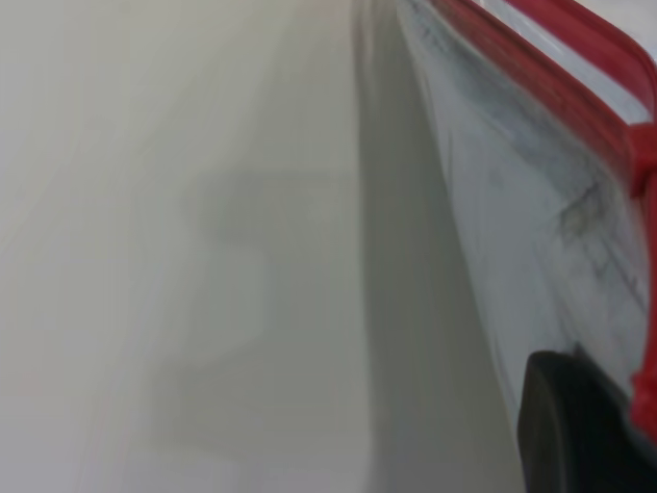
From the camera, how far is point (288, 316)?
Approximately 25.1 cm.

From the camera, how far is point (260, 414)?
Approximately 23.0 cm.

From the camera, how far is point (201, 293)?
Approximately 25.3 cm.

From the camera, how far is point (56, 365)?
Approximately 23.4 cm.

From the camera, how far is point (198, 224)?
Approximately 27.0 cm.

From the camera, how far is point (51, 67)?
Approximately 30.8 cm.

